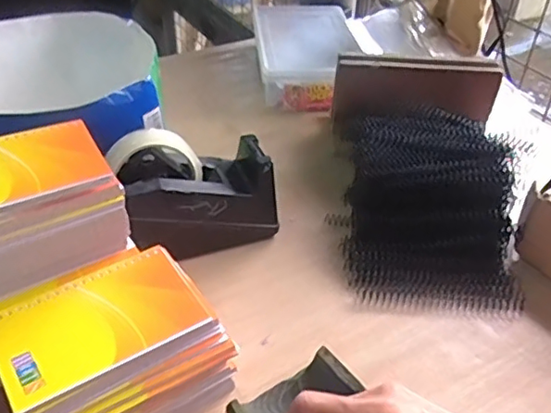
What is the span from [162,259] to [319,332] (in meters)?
0.160

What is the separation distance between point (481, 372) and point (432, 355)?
42mm

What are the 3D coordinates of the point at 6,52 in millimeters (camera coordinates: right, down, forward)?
(-320, -183, 685)

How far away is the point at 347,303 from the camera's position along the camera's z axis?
540mm

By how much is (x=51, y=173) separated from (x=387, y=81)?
43.2 centimetres

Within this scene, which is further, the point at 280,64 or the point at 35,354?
the point at 280,64

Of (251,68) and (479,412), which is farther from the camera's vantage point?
(251,68)

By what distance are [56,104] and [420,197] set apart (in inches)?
18.11

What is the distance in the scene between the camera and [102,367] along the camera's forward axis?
14.30 inches

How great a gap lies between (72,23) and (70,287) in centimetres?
40.8

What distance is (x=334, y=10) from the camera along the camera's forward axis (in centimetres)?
96.5

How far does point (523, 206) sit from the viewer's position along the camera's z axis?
58.7 centimetres

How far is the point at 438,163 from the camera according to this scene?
59.5 cm

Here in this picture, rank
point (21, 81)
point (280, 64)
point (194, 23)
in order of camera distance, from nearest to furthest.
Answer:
point (21, 81) < point (280, 64) < point (194, 23)

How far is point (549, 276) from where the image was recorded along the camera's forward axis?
22.59 inches

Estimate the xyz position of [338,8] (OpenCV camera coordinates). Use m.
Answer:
(0.106, -0.333, 0.964)

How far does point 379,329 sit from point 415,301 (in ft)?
0.172

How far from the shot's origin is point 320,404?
27.6 centimetres

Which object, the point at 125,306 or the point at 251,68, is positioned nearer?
the point at 125,306

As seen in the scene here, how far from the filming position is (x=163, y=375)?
392 mm

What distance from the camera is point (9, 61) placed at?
69.0 cm

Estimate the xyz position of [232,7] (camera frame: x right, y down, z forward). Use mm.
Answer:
(-123, -573, 1653)

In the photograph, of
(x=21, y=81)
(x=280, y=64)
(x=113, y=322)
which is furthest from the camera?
(x=280, y=64)
